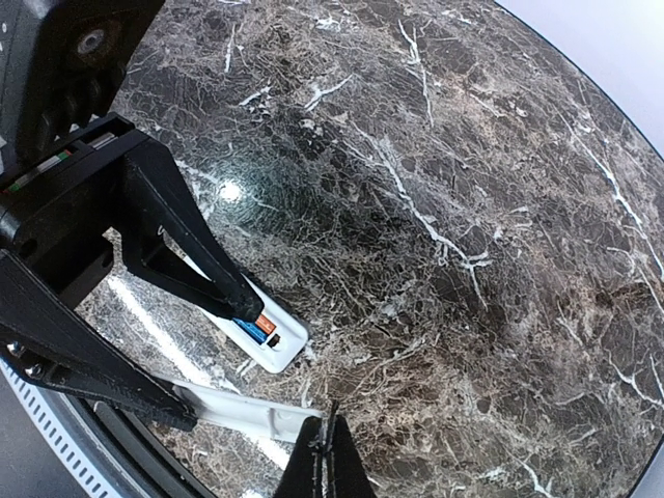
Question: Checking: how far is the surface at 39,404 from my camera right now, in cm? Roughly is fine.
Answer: The surface at 39,404 sits about 28 cm away.

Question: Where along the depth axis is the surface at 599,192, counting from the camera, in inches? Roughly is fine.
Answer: Its depth is about 13 in.

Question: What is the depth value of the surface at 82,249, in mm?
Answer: Depth: 129 mm.

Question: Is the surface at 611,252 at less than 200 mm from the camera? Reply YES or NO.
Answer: NO

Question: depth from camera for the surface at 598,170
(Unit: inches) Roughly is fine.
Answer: Estimated at 14 in.

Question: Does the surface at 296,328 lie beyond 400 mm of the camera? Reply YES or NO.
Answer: NO

